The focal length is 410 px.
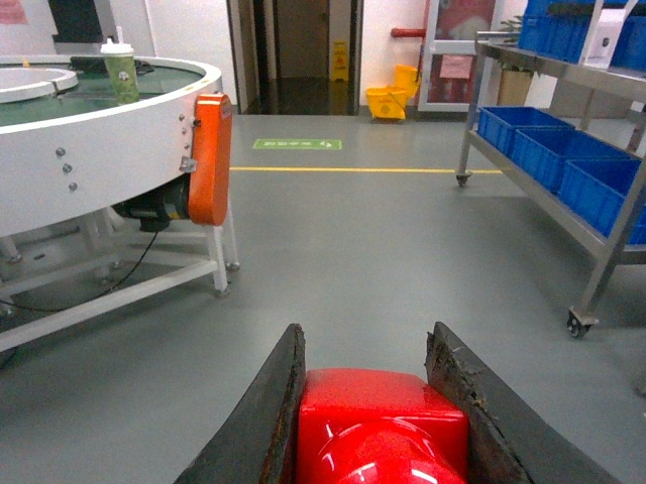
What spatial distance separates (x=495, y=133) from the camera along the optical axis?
230.4cm

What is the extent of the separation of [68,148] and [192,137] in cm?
41.4

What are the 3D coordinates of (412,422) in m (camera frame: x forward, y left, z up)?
(0.075, -0.016, -0.032)

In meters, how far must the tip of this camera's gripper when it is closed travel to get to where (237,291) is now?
1.747

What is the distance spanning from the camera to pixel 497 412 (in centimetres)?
6.8

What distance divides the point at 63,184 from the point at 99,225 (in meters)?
0.830

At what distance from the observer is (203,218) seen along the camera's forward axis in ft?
4.519

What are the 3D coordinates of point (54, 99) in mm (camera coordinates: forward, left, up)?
(1397, 945, 530)

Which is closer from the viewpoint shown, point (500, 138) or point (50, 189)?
point (50, 189)

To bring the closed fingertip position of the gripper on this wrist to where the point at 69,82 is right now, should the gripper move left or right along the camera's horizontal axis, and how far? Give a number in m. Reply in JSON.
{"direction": "left", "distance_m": 0.995}

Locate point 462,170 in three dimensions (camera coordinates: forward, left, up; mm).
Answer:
(2783, -924, 559)

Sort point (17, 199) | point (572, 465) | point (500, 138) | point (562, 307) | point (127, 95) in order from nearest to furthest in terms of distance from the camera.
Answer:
point (572, 465) < point (17, 199) < point (127, 95) < point (562, 307) < point (500, 138)

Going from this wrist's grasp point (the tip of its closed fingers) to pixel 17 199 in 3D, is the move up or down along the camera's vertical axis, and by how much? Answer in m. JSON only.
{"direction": "up", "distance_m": 0.149}

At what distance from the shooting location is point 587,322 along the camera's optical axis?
1.502 meters

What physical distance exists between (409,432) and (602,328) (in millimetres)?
1892

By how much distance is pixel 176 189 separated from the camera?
4.454ft

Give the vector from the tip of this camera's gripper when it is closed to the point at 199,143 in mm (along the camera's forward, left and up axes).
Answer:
(1242, 436, 383)

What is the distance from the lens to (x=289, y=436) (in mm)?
74

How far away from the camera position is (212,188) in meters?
1.348

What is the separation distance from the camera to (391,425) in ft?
0.243

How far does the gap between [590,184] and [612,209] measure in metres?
0.148

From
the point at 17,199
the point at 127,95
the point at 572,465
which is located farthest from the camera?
the point at 127,95

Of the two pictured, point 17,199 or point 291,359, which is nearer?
point 291,359

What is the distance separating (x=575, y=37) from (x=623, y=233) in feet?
3.171

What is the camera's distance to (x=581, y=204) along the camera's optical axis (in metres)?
1.569

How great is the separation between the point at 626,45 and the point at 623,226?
32.37 inches

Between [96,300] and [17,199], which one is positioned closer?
[17,199]
